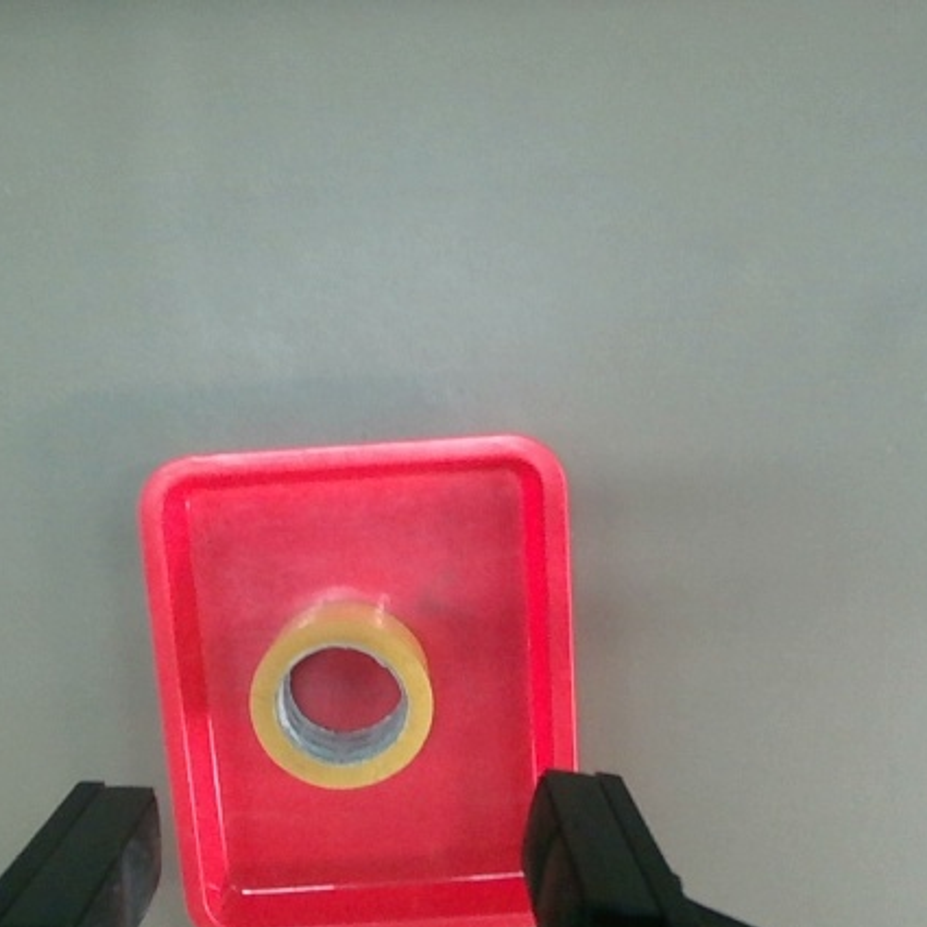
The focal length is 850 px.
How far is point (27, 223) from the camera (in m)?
0.530
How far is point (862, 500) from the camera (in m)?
0.555
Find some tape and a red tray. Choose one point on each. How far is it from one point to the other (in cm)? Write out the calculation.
Tape: at (326, 757), depth ≈ 53.8 cm
Red tray: at (437, 533), depth ≈ 55.9 cm
Difference in the image plane ≈ 16.0 cm
Depth difference = 55.9 - 53.8 = 2.1 cm
Straight-line distance = √(difference in the image plane² + depth difference²) = √(16.0² + 2.1²) = 16.1 cm
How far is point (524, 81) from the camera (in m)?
0.518
